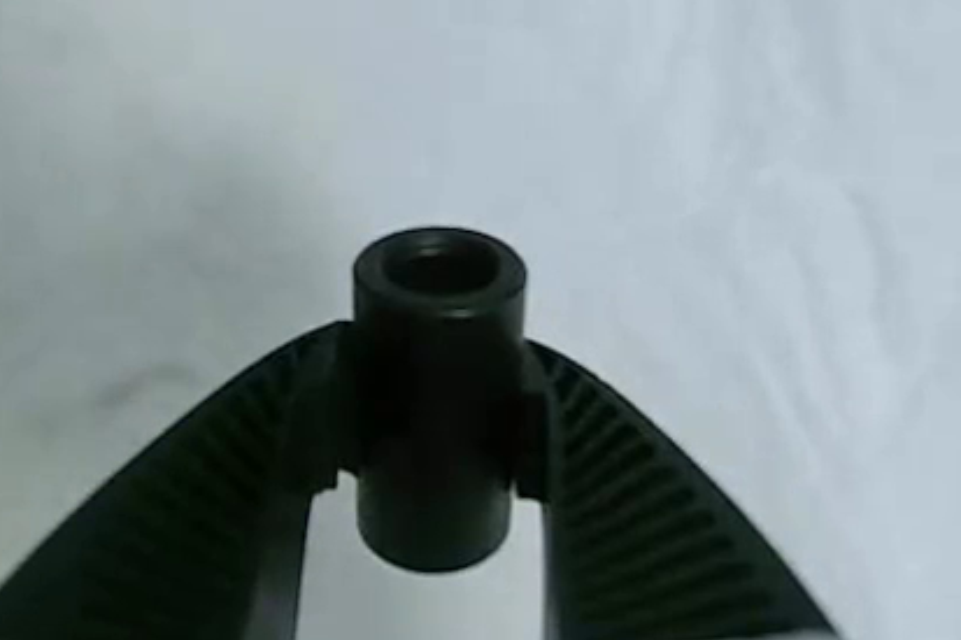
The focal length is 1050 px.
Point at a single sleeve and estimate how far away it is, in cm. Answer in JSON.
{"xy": [440, 329], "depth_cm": 11.9}
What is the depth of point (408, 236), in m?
0.134
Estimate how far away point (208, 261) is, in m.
0.187
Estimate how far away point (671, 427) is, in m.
0.180
